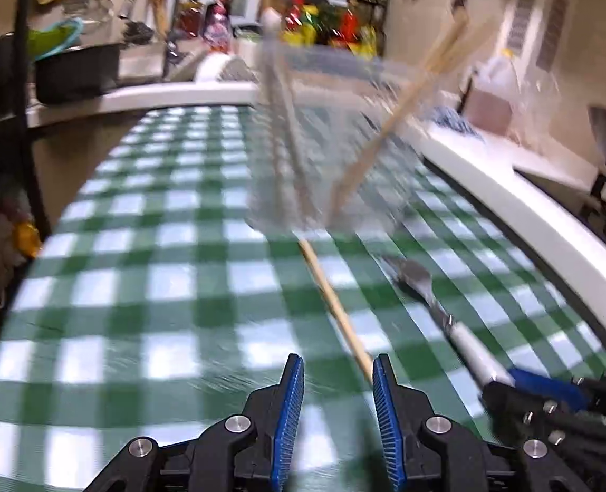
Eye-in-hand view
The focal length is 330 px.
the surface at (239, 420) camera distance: 7 cm
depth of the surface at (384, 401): 9 cm
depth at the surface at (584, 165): 62 cm
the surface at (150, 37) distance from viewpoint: 81 cm
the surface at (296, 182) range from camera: 25 cm
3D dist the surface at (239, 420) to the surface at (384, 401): 4 cm
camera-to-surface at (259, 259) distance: 24 cm
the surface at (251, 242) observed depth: 26 cm
